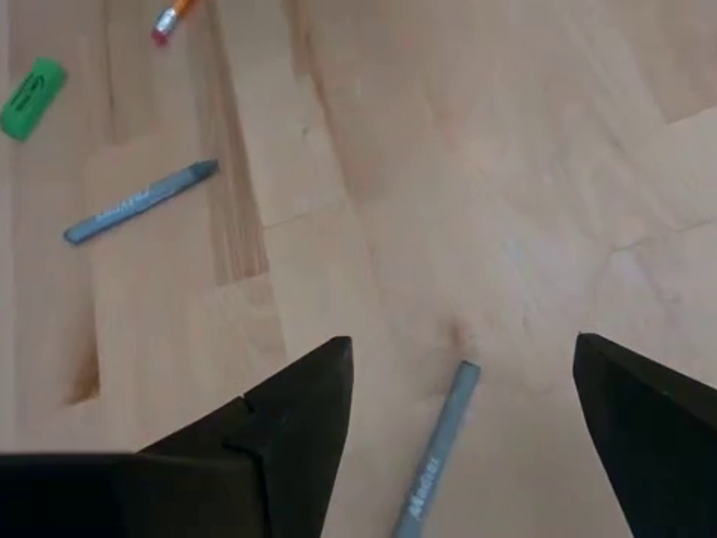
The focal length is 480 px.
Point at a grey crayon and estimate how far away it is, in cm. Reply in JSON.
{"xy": [182, 180], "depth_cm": 24.1}
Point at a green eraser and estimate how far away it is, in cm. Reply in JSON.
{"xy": [23, 109], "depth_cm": 27.3}
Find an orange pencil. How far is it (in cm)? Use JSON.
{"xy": [160, 38], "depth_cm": 27.2}
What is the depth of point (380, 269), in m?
0.213
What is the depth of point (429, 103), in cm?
22.9
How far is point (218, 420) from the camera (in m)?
0.066
